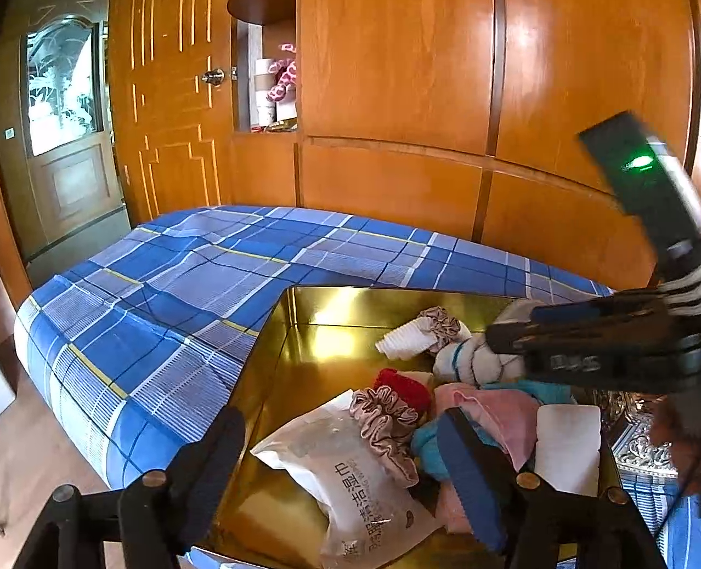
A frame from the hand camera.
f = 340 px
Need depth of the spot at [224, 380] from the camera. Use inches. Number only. 11.6
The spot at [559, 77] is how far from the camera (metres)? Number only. 0.394
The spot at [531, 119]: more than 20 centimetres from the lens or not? yes
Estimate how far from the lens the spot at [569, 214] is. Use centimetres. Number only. 49.5
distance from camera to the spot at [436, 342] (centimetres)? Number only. 31.3
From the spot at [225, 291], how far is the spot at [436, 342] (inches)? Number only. 11.2
